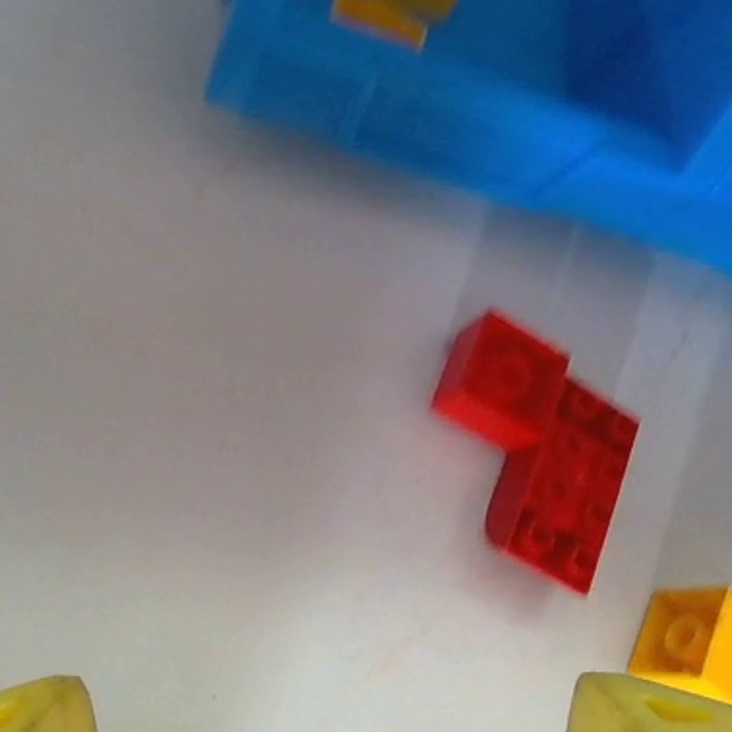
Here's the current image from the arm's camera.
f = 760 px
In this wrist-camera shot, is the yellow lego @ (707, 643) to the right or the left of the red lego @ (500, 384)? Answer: Right
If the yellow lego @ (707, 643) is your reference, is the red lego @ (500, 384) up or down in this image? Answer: Up
